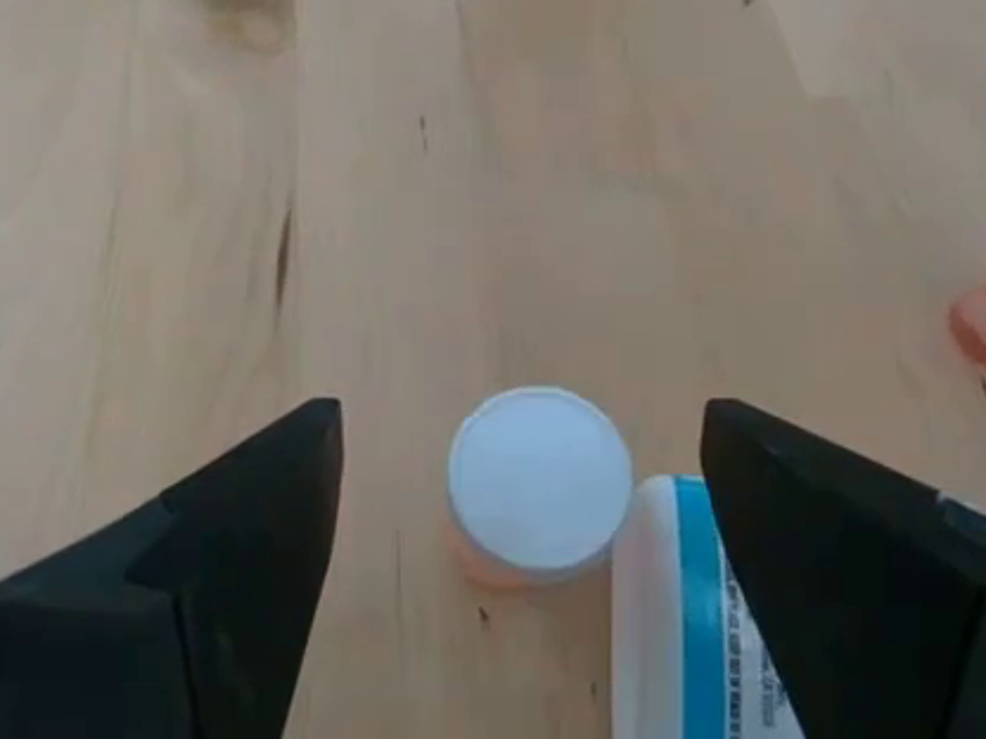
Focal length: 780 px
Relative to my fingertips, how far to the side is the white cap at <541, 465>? 0.001 m to the right
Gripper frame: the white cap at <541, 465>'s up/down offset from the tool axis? 0.002 m down
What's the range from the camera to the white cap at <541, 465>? 0.107 m
